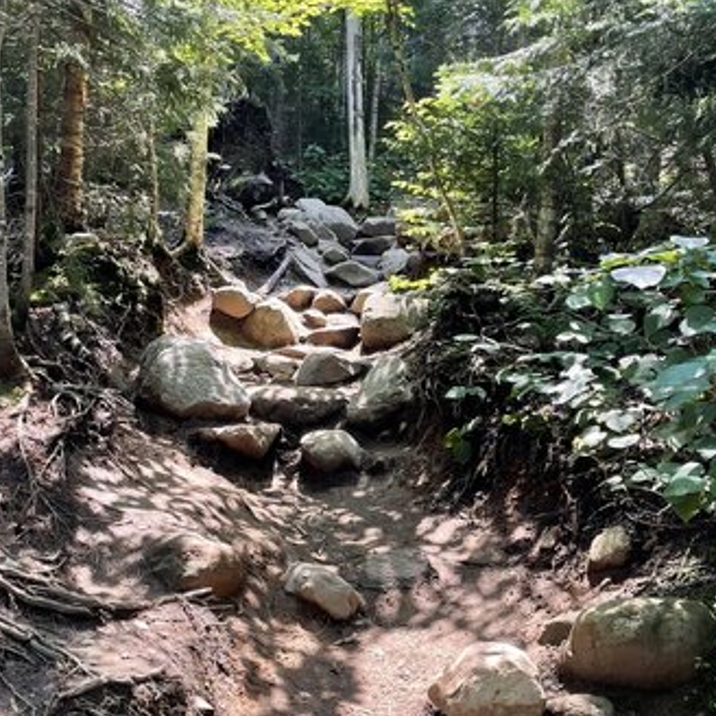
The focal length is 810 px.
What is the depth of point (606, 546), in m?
4.465
